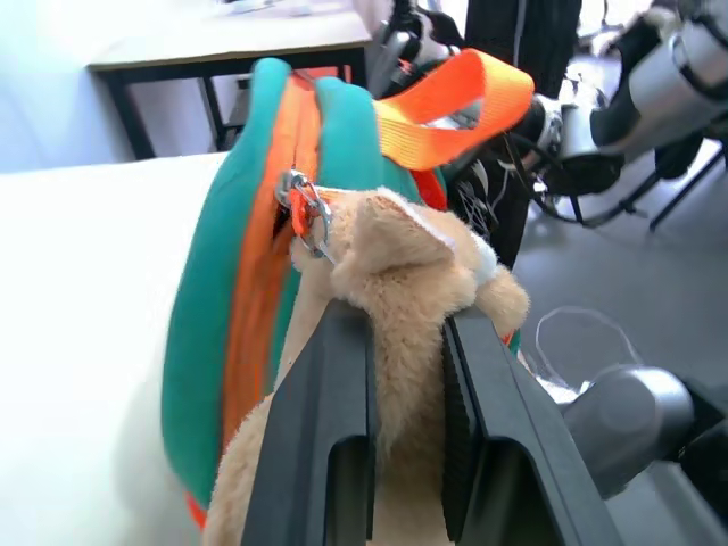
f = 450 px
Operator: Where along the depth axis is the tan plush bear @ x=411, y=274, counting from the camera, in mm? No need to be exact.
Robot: 81 mm
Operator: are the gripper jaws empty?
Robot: No, there's a plush toy between them
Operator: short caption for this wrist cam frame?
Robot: Gripper holding a plush toy by a bag
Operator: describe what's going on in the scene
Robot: A dark two-jaw gripper is closed around a tan plush toy that's next to the zipper of a teal and orange bag with an orange strap loop. The bag is by a white surface on the left. Behind it there's another table, and robot arm-like equipment with cables on the right.
